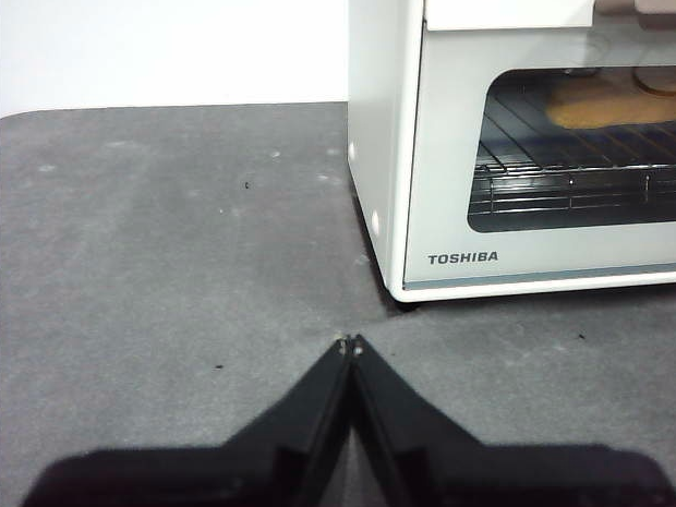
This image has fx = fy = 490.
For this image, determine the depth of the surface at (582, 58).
221 mm
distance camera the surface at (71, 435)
248 mm
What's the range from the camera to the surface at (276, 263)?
370 mm
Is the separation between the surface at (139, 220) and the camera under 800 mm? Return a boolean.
true
